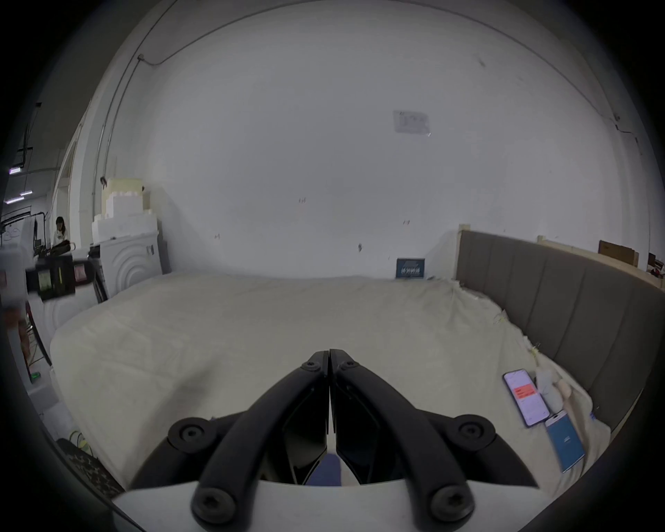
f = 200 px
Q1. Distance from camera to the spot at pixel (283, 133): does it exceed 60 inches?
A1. Nope.

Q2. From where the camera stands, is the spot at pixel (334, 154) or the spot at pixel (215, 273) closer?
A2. The spot at pixel (334, 154).

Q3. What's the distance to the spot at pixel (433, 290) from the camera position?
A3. 34.0 inches.

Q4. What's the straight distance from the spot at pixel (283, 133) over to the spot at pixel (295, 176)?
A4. 12.1 inches.

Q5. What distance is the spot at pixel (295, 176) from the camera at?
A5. 42.4 inches.

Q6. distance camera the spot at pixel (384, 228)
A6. 43.0 inches.

